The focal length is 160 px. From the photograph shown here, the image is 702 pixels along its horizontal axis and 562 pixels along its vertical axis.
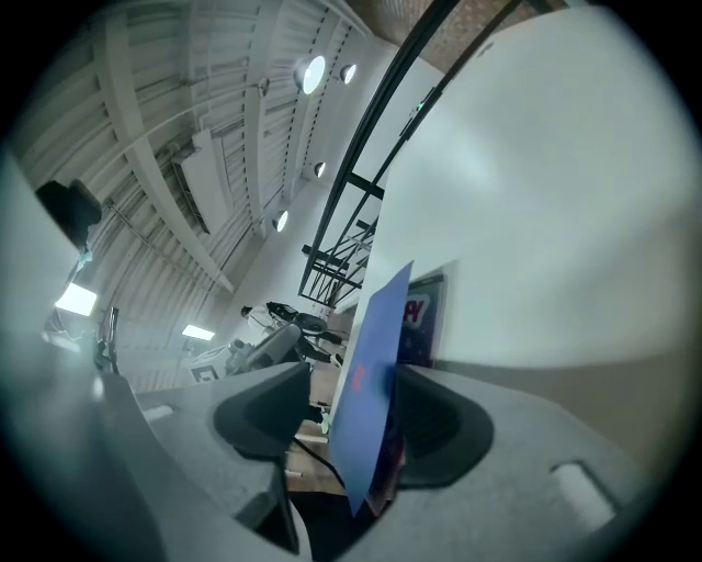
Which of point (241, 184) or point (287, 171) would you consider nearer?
point (241, 184)

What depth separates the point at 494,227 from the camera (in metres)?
0.095

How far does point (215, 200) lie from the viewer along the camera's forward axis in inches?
72.84

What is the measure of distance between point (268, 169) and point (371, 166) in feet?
11.018

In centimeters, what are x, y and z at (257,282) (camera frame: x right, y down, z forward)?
(-262.1, -5.0, 413.8)

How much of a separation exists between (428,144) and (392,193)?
153mm

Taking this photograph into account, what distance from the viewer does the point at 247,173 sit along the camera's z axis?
2.624 meters

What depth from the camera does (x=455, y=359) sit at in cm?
8.9

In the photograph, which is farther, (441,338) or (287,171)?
(287,171)

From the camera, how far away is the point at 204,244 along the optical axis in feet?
7.939

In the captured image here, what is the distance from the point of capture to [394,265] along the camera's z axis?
0.235 meters

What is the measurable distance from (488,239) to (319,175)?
576.6 cm

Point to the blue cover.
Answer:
[373, 373]

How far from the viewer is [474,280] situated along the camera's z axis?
3.92 inches

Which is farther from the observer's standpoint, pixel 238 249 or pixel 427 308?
pixel 238 249

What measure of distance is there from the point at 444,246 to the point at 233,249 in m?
4.721

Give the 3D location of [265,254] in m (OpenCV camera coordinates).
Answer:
(-2.532, -0.875, 4.424)

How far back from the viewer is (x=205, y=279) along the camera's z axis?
2.852 meters
